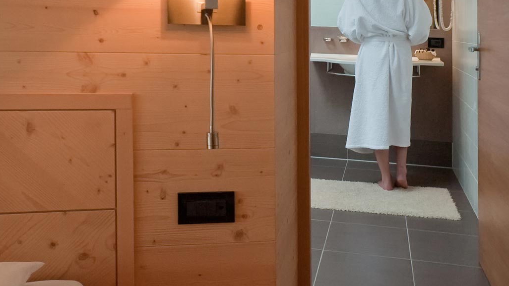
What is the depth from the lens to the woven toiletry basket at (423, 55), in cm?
424.6
